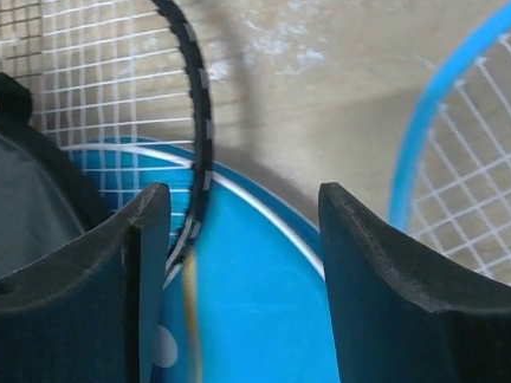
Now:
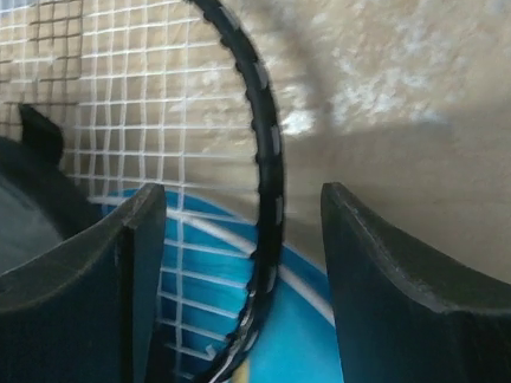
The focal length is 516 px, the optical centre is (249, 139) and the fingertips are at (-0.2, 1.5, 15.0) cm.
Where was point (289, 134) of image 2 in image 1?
[214, 79]
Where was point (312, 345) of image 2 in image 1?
[249, 231]
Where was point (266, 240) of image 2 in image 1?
[201, 152]
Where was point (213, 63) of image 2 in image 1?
[153, 28]
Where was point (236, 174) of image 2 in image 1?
[176, 109]
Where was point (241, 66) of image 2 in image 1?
[175, 28]
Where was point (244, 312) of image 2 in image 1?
[188, 211]
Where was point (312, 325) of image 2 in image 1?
[246, 214]
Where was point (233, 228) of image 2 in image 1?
[176, 152]
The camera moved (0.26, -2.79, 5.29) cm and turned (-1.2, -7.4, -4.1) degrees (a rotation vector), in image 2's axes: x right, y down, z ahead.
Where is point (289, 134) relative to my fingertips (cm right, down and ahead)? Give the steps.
Same point in image 1: (214, 79)
Lens distortion: small
Without the rotation = (214, 79) rotated by (1.2, 7.4, 4.1) degrees = (285, 68)
Disparity in y = 68 − 134 = -66 px
Pixels from centre = 68 − 139 = -71 px
Depth = (focal length × move down − pixels from centre × move ahead) / disparity = (516 × (-2.79) − (-71) × 5.29) / (-66) = (-1439.64 − (-375.59)) / (-66) = -1064.05 / (-66) = 16.1 cm
Right of the camera = (x − centre x) × depth / focal length = (289 − 249) × 16.1 / 516 = 1.2 cm
Down from the camera = (y − centre y) × depth / focal length = (134 − 139) × 16.1 / 516 = -0.2 cm
From the fingertips = (right, down, depth) − fingertips = (1.2, -0.2, 16.1) − (-0.2, 1.5, 15.0) = (1.4, -1.7, 1.1) cm
Between the fingers? no
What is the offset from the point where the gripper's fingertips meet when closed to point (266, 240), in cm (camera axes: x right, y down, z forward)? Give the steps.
Same point in image 1: (201, 152)
Lens distortion: small
Without the rotation = (201, 152) rotated by (1.2, 7.4, 4.1) degrees = (267, 140)
Disparity in y = 140 − 240 = -100 px
Pixels from centre = 140 − 139 = 1 px
Depth = (focal length × move down − pixels from centre × move ahead) / disparity = (516 × (-2.79) − 1 × 5.29) / (-100) = (-1439.64 − 5.29) / (-100) = -1444.93 / (-100) = 14.4 cm
Right of the camera = (x − centre x) × depth / focal length = (266 − 249) × 14.4 / 516 = 0.5 cm
Down from the camera = (y − centre y) × depth / focal length = (240 − 139) × 14.4 / 516 = 2.8 cm
From the fingertips = (right, down, depth) − fingertips = (0.5, 2.8, 14.4) − (-0.2, 1.5, 15.0) = (0.7, 1.3, -0.6) cm
Between the fingers? yes
